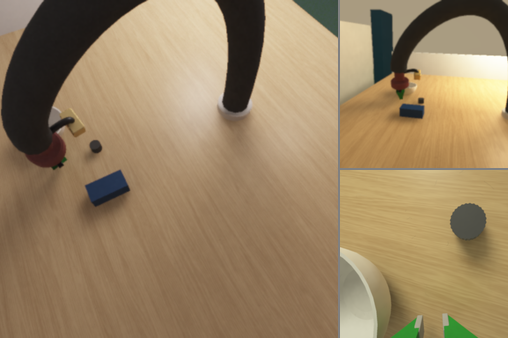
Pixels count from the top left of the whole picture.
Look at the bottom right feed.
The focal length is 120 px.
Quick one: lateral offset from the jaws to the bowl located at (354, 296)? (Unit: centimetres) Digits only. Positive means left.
9.5
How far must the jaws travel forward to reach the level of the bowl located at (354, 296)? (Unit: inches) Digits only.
1.3
